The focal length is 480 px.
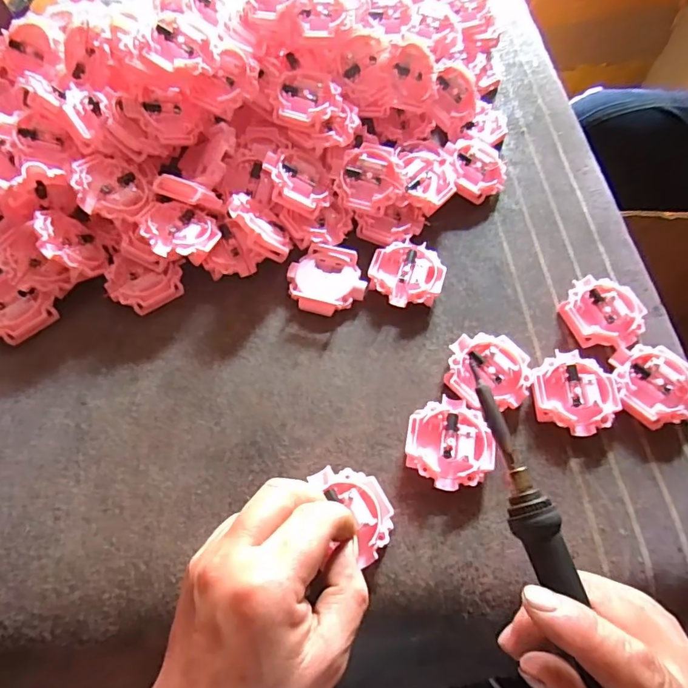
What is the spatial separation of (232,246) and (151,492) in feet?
0.58

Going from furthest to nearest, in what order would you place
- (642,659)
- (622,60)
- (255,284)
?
1. (622,60)
2. (255,284)
3. (642,659)

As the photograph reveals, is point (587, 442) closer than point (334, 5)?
Yes

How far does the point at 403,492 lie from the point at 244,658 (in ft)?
0.42

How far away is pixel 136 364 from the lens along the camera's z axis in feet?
1.05

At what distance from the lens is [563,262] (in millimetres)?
369

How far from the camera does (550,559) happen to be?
0.21 meters

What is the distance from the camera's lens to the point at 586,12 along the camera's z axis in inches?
37.02

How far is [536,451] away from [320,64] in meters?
0.32

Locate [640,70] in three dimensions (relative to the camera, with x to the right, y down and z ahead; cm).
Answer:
(66.0, -60.8, 106.8)

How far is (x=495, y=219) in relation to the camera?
0.39 metres

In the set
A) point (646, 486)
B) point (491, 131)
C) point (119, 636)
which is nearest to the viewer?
point (119, 636)

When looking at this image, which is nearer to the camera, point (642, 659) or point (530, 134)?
point (642, 659)

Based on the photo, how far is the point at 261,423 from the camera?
0.996 feet

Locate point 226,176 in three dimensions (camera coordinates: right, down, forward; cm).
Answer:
(-8.9, -12.7, 36.5)

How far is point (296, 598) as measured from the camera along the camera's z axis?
202 millimetres

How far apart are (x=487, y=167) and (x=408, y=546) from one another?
0.29 m

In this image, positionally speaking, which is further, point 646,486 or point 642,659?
point 646,486

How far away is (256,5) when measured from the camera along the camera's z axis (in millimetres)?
355

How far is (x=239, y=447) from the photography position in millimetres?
297

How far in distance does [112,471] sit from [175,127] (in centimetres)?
24.7

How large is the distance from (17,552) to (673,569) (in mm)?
371

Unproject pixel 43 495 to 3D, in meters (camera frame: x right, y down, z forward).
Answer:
(-0.176, 0.089, 0.282)
